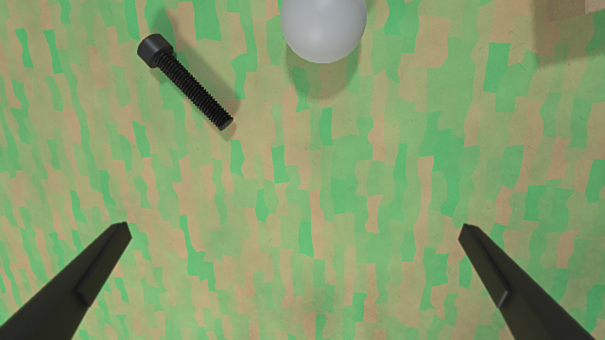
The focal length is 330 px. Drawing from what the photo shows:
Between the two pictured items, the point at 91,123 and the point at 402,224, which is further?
the point at 91,123

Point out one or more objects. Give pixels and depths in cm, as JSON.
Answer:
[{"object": "bolt", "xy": [164, 59], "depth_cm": 25.7}, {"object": "ball", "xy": [323, 27], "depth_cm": 19.3}]

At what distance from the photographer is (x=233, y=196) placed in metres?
0.304

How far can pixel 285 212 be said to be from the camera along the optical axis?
0.299 metres

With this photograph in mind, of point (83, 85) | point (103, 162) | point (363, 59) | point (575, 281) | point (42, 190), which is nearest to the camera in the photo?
point (363, 59)

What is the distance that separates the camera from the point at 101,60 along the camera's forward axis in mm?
286

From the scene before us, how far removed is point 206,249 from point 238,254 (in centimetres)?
3.4

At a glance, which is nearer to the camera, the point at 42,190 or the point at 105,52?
the point at 105,52

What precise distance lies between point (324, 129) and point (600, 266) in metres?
0.246

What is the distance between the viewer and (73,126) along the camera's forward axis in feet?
1.024

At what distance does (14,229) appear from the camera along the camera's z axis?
14.51 inches

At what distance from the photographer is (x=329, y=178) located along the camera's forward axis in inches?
11.07

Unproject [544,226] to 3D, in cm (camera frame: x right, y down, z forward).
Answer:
(19.2, 4.5, 26.0)

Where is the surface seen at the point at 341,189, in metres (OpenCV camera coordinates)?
(0.034, 0.017, 0.282)

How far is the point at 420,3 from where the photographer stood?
22.9 centimetres

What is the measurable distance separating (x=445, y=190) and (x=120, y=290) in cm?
35.6

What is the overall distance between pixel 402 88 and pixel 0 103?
37.6cm

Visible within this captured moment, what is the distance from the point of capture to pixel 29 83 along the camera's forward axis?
30.7cm
